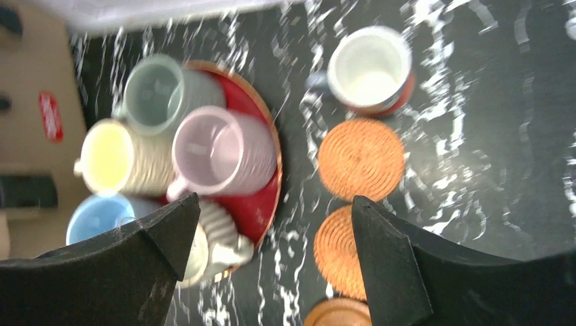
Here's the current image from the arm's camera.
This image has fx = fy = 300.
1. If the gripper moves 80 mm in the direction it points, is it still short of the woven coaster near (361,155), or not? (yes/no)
Yes
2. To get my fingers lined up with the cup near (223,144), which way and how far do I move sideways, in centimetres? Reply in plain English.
The side-to-side move that centers the gripper on the cup near (223,144) is 7.1 cm left.
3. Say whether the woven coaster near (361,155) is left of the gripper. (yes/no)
No
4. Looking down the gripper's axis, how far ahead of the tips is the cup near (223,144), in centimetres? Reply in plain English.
Measured along the approach axis, the fingertips are short of the cup near (223,144) by 17.5 cm.
